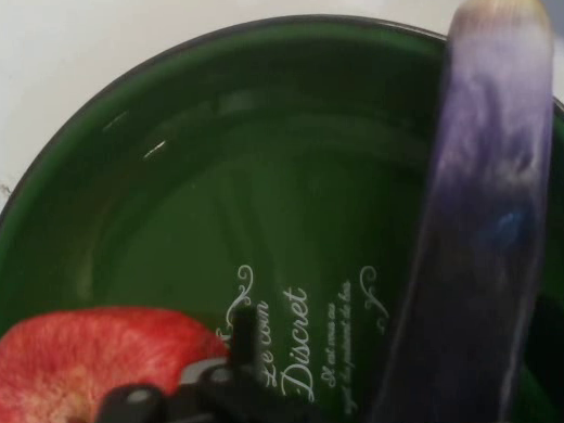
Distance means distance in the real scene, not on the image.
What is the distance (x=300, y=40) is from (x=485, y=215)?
3.35 inches

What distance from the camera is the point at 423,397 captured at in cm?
17.0

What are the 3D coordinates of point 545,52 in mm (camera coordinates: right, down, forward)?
(69, -42, 175)

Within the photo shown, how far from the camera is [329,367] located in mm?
220

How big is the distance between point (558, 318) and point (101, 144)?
5.98 inches

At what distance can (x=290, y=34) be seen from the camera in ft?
0.70

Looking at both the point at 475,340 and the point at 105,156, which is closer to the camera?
the point at 475,340

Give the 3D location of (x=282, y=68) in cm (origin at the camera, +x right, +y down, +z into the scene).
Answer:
(0.0, -4.8, 22.1)

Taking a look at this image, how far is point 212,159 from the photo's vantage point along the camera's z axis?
235 millimetres

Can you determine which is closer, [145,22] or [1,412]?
[1,412]

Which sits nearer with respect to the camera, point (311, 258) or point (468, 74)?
point (468, 74)

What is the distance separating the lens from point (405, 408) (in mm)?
170

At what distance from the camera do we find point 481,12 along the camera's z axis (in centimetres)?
17.7

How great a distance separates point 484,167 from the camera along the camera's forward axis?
0.17m

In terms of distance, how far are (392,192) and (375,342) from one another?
51 mm

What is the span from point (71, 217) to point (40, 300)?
0.03m

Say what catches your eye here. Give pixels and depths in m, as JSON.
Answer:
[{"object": "eggplant", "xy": [485, 202], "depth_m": 0.169}, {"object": "green plate", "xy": [191, 171], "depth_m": 0.236}, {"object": "red fruit", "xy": [72, 388], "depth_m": 0.172}]

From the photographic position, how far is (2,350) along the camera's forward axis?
0.18 metres
